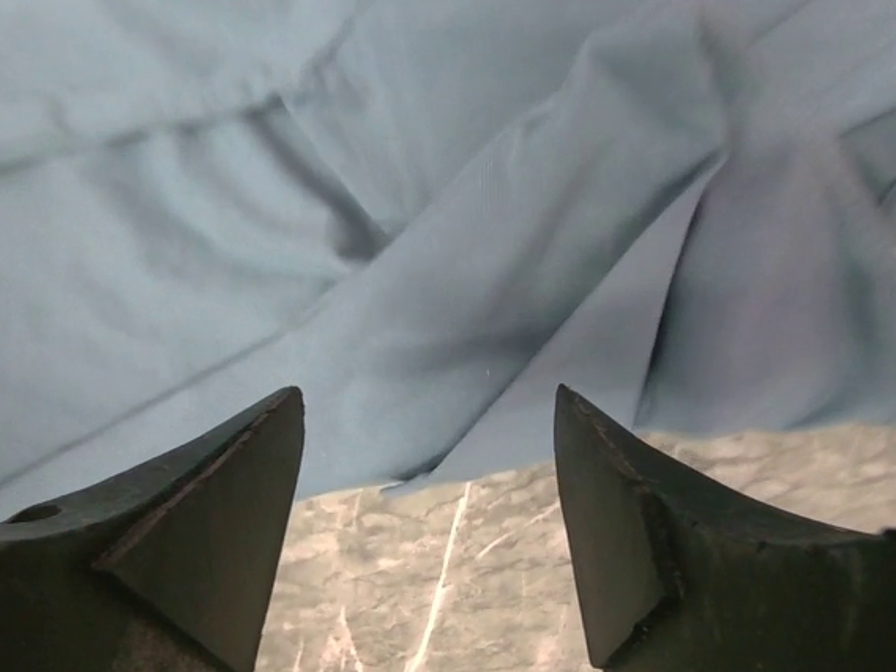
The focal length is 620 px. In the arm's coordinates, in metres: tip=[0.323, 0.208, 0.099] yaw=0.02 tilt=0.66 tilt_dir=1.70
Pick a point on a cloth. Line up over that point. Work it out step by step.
Cloth: pixel (426, 190)
Spot straight below the gripper: (455, 330)
Gap right in the picture ≈ -0.011 m
Gap up in the picture ≈ 0.050 m
Picture right, in the arm's axes = (cos(yaw), sin(yaw)) = (cos(0.02), sin(0.02)) = (1.000, 0.020)
Picture up, in the arm's axes = (-sin(yaw), cos(yaw)) = (-0.020, 1.000)
Move = gap right × picture right + gap up × picture up = -0.011 × (1.000, 0.020) + 0.050 × (-0.020, 1.000) = (-0.012, 0.050) m
Target = tip + move = (0.323, 0.208) + (-0.012, 0.050) = (0.311, 0.258) m
Distance to move = √((-0.012)² + 0.050²) = 0.051 m
Lined up already (within 0.02 m)? 0.051 ≥ 0.02, so no
